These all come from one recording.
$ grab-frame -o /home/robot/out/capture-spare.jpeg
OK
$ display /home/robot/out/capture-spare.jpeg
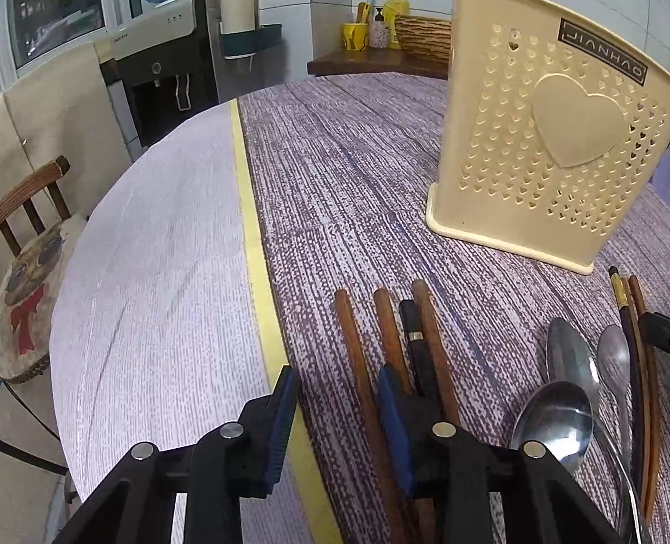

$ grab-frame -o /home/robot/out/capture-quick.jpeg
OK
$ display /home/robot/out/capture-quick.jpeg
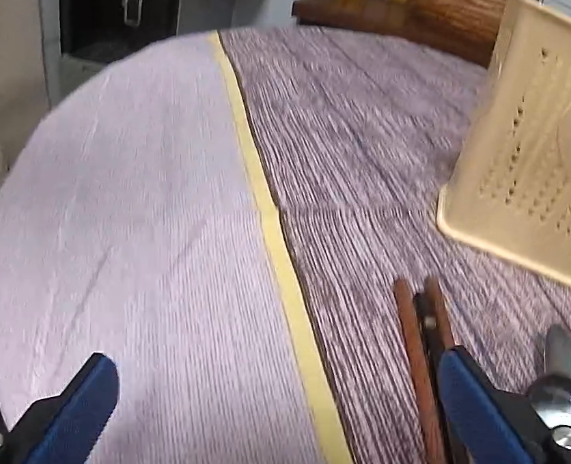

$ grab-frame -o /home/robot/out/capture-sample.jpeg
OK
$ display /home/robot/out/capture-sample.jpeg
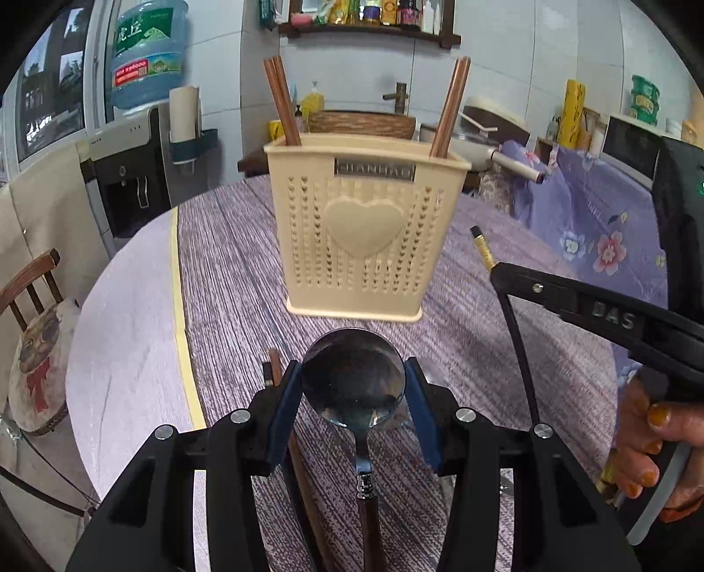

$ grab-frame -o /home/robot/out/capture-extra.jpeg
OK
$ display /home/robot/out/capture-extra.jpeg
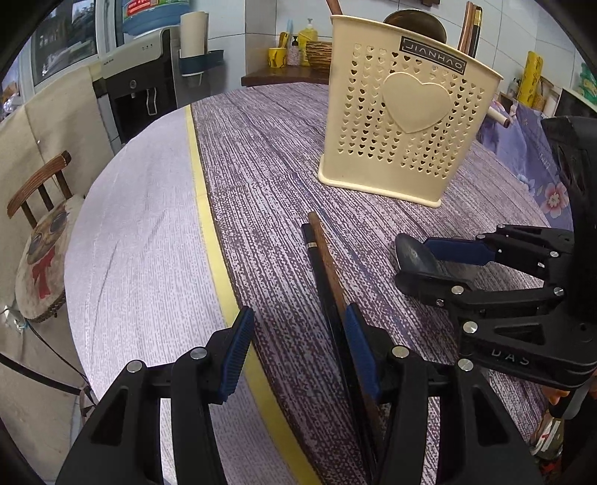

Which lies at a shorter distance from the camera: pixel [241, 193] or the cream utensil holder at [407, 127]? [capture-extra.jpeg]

the cream utensil holder at [407, 127]

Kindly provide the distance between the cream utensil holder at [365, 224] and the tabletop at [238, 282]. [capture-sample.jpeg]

about 172 millimetres

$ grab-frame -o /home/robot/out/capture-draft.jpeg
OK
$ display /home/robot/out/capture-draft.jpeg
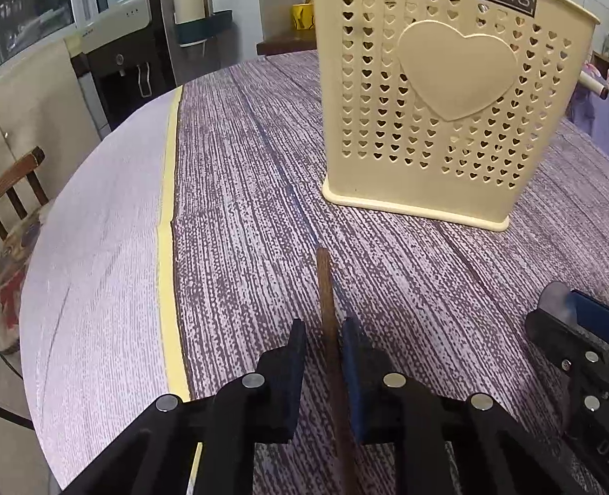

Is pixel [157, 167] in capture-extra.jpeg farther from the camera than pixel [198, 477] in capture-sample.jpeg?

yes

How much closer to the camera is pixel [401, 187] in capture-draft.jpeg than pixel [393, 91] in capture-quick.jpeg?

269 millimetres

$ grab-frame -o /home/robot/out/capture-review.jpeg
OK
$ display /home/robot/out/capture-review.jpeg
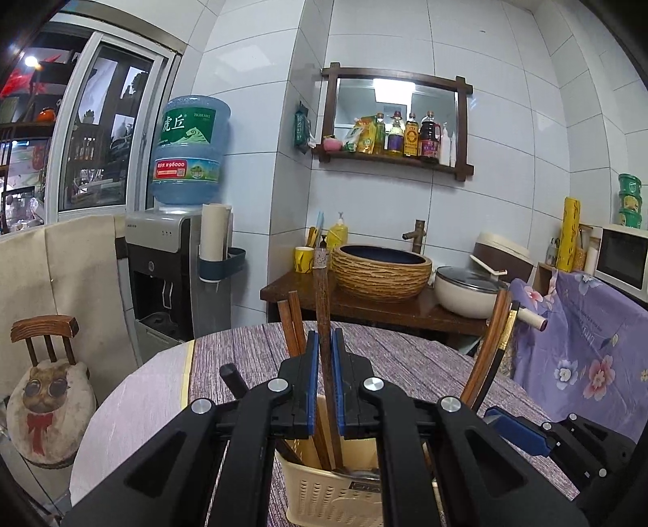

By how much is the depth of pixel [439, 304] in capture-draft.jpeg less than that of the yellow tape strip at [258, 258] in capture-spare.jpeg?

44 millimetres

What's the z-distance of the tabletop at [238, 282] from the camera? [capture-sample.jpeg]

about 284 millimetres

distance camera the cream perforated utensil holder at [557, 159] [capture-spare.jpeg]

about 121 millimetres

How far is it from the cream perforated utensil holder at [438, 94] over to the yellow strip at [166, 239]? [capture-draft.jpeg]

about 179 millimetres

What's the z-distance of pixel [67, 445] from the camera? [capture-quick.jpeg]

about 74 millimetres

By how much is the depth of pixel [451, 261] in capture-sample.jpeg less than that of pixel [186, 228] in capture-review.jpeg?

289 millimetres

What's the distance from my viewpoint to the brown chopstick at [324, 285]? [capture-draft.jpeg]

about 145 millimetres

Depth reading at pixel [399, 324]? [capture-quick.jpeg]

about 197 millimetres

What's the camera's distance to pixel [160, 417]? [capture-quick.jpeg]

about 144 millimetres

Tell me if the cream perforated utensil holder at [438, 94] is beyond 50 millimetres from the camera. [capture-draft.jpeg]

yes

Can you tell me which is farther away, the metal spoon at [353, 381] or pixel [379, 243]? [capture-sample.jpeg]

pixel [379, 243]

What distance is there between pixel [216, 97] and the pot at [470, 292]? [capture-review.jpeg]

about 1203 millimetres

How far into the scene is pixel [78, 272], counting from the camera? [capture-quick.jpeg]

about 188 millimetres

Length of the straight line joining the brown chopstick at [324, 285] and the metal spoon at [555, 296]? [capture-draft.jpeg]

about 128 millimetres

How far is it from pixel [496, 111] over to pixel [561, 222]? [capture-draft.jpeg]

about 134 millimetres

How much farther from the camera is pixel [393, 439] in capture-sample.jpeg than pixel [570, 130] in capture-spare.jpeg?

63 millimetres

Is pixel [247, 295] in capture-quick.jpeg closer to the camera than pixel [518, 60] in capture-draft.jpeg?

no

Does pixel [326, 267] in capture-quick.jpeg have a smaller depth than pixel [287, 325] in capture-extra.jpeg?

no

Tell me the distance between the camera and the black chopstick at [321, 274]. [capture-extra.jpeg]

about 143 millimetres

